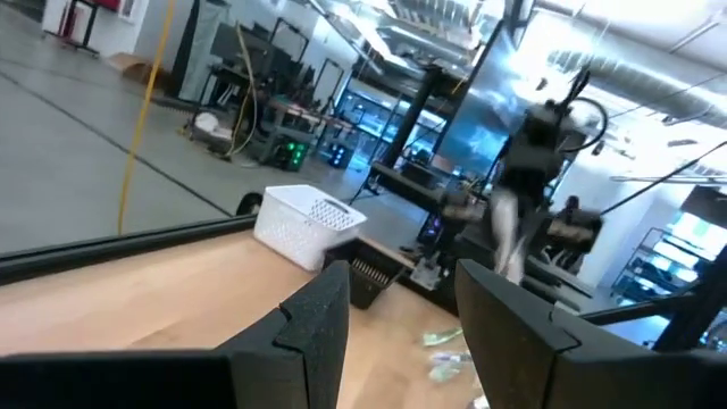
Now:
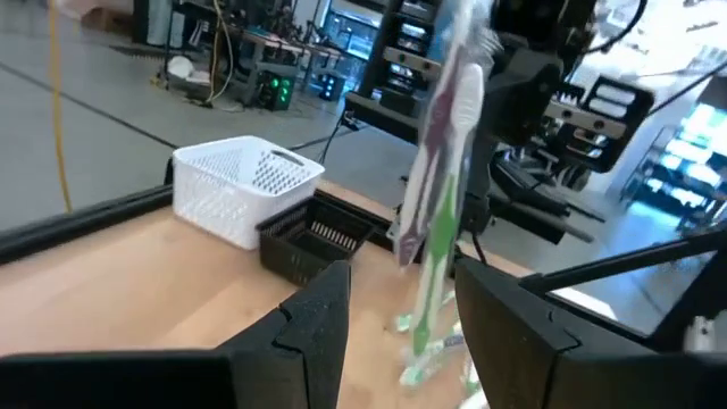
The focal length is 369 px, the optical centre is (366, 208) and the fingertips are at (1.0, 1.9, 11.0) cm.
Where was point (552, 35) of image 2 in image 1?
[552, 139]
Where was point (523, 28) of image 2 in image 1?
[528, 134]
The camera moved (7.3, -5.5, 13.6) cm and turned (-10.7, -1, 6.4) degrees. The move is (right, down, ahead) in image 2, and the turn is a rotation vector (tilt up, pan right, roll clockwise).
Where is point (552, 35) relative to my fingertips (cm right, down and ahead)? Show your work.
In image 1: (552, 139)
Lens distortion: small
Without the rotation = (552, 139) rotated by (10.7, 1, -6.4) degrees = (558, 41)
Disparity in x = 558 − 552 = 6 px, too small to triangulate
Depth by eye ≈ 24.8 cm
Right of the camera ≈ 12.7 cm
Down from the camera ≈ -11.7 cm
Offset = (right, down, depth) − fingertips = (12.7, -11.7, 24.8) − (1.0, 1.9, 11.0) = (11.7, -13.6, 13.8) cm
Between the fingers? no
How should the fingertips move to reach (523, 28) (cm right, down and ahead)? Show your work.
In image 1: (528, 134)
Lens distortion: small, but the point shifts too little to triangulate reliably
Depth by eye ≈ 25.4 cm
Right of the camera = (x − centre x) × depth ÷ focal length = (523 − 366) × 25.4 ÷ 369 = 10.8 cm
Down from the camera = (y − centre y) × depth ÷ focal length = (28 − 208) × 25.4 ÷ 369 = -12.4 cm
Offset = (right, down, depth) − fingertips = (10.8, -12.4, 25.4) − (1.0, 1.9, 11.0) = (9.8, -14.3, 14.4) cm
Between the fingers? no
